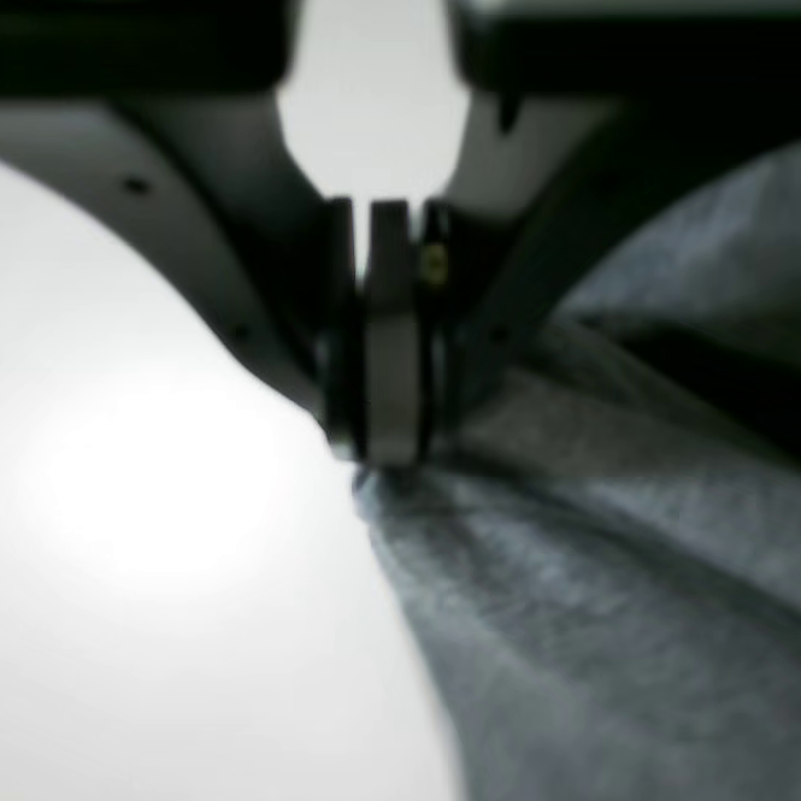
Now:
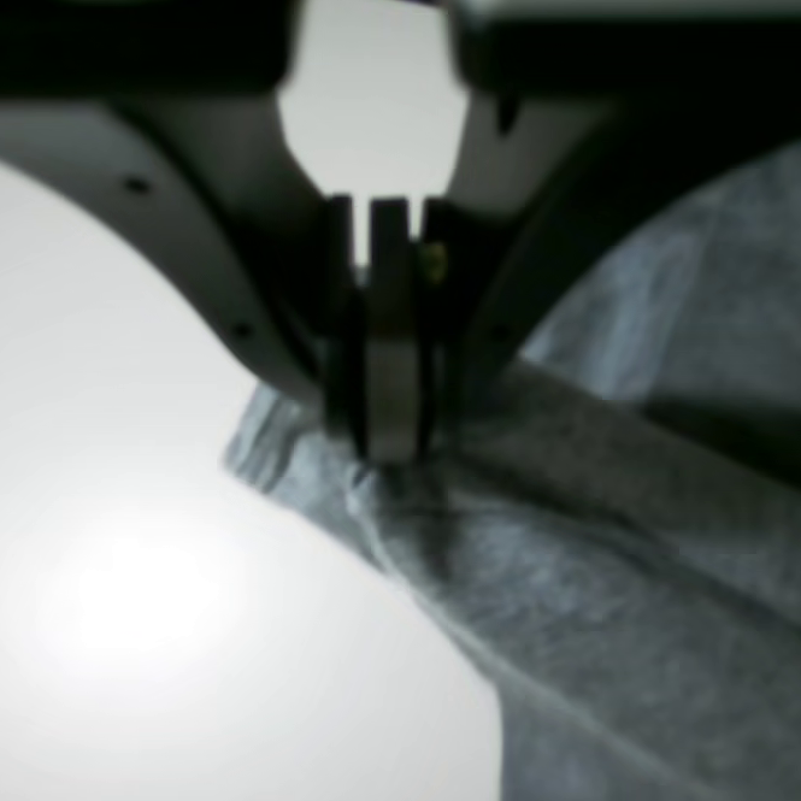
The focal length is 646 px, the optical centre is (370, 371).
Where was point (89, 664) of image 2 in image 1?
[204, 428]
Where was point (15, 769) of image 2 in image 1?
[158, 521]
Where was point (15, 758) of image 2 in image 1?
[156, 513]
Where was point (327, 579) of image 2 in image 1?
hidden
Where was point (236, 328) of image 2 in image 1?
on the gripper
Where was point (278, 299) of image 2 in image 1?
on the gripper
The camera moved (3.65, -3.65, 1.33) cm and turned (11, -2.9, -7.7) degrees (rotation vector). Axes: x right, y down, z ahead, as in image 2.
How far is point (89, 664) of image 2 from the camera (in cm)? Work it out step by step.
In image 1: (204, 428)
Lens distortion: small
Corrected for the turn = (204, 428) rotated by (-11, 2.9, 7.7) degrees = (219, 533)
Disparity in y = 533 - 664 = -131 px
Pixels from centre = 533 - 371 = 162 px
Depth = (focal length * move down - pixels from centre * move ahead) / disparity = (646 * (-3.65) - 162 * 1.33) / (-131) = (-2357.9 - 215.46) / (-131) = -2573.36 / (-131) = 19.6 cm
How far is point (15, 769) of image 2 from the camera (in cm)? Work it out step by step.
In image 1: (158, 521)
Lens distortion: too large to triangulate
Depth: about 19.7 cm
